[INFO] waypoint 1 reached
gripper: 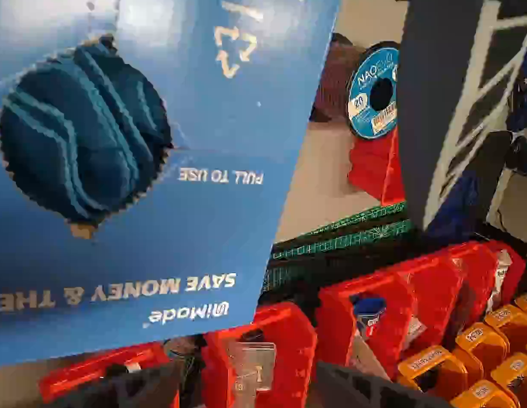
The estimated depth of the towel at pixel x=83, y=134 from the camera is 148 millimeters.
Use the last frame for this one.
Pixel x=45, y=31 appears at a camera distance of 115 millimeters.
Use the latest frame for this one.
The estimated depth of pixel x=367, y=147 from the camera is 526 millimeters.
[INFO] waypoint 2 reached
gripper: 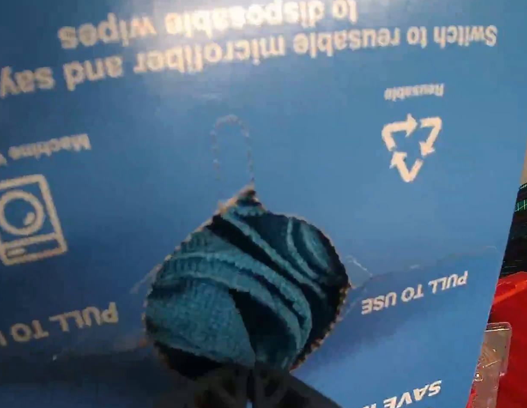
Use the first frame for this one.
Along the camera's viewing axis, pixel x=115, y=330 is 167 millimeters out.
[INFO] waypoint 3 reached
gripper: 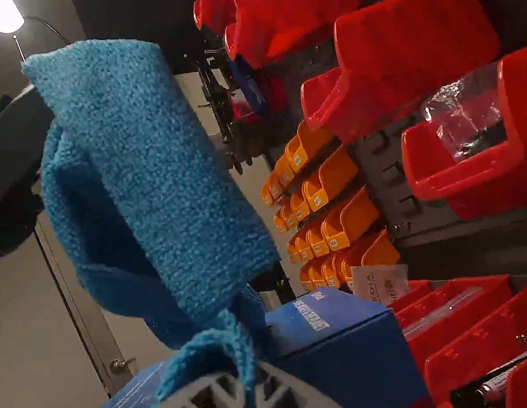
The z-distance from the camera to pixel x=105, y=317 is 2435 millimeters.
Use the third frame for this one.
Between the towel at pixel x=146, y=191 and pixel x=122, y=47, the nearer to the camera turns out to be the towel at pixel x=146, y=191.
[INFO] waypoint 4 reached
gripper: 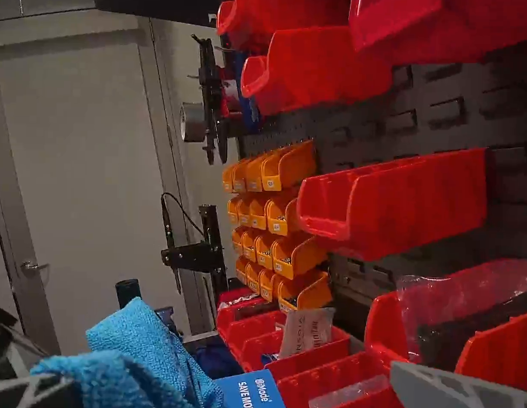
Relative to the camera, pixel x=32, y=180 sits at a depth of 2354 millimeters.
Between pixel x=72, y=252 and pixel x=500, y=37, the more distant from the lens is pixel x=72, y=252.
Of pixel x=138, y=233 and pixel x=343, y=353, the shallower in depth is pixel x=343, y=353.
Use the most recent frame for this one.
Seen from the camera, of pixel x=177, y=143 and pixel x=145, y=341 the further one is pixel x=177, y=143.
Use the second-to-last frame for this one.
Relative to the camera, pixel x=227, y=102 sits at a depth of 839 millimeters.
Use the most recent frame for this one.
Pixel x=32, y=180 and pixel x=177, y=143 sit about 883 millimeters from each other.
